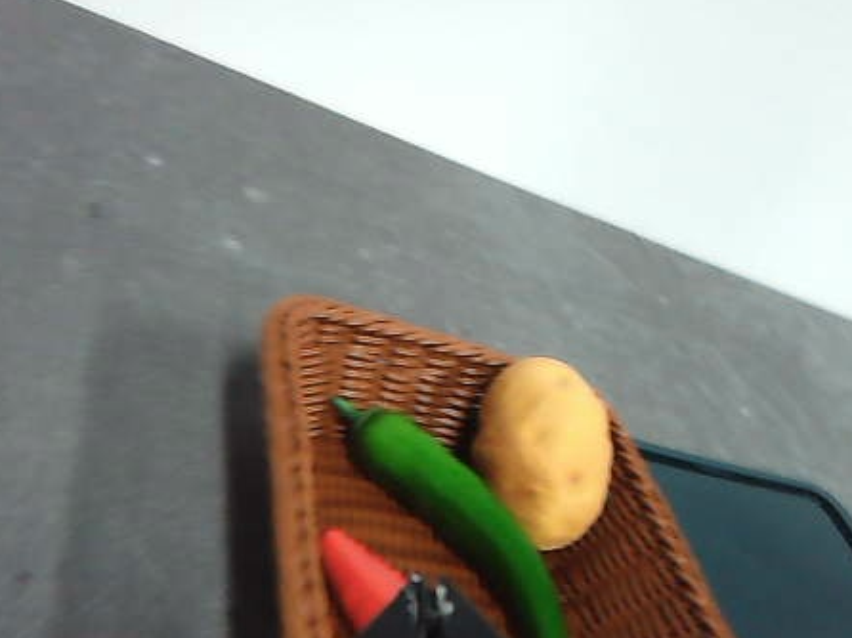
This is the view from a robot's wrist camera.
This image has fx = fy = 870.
Looking through the wrist camera, on which side of the gripper would you not find the tan potato: right or left?
=> left
If a waterline drawn on the image rose steadily from its bottom edge, which of the tan potato or the carrot would it reach last?
=> the tan potato
Suppose an object were set at the exact midpoint of the tan potato and the carrot. Would it show up left of the tan potato in the image?
=> yes
